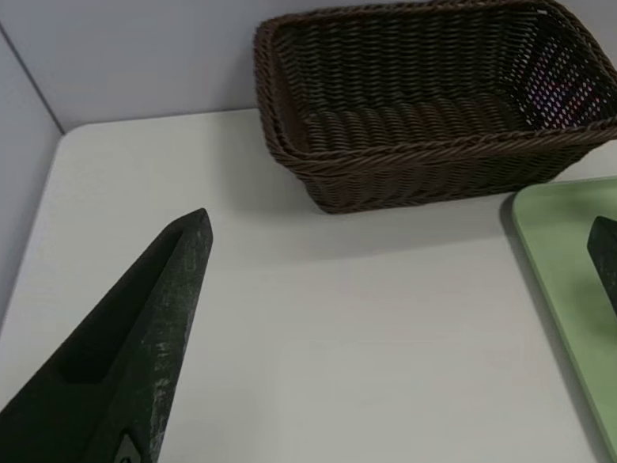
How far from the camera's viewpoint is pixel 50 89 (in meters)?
0.547

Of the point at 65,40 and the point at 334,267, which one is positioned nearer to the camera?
the point at 334,267

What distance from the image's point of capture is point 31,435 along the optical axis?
2.66 inches

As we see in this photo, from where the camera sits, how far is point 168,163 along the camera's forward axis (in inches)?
20.88

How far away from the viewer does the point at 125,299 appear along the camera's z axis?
91mm

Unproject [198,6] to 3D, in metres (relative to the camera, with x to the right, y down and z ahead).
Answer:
(-0.101, -0.208, 0.488)

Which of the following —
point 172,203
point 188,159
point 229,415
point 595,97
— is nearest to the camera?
point 229,415

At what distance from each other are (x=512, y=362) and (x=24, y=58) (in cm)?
52.1

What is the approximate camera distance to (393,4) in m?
0.484

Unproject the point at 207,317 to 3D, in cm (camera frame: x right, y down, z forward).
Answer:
(-7.9, 6.9, 41.3)

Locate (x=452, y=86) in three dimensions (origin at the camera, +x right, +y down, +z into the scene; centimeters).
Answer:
(15.6, -15.5, 53.7)

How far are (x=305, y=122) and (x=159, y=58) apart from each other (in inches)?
6.17

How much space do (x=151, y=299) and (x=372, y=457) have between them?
0.287 m

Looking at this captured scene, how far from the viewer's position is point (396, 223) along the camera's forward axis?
45.6 cm

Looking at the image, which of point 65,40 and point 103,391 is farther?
point 65,40

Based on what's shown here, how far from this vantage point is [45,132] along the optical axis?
55.2 centimetres

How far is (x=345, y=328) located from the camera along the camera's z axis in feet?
1.296

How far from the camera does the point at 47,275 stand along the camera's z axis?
454mm

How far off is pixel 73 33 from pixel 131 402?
510 mm

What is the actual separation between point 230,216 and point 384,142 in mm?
165

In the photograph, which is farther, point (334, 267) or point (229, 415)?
point (334, 267)

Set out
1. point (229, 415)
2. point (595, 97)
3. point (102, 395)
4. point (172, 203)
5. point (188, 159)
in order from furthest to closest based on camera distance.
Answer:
point (188, 159)
point (172, 203)
point (595, 97)
point (229, 415)
point (102, 395)

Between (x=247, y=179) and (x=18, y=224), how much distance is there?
211 mm
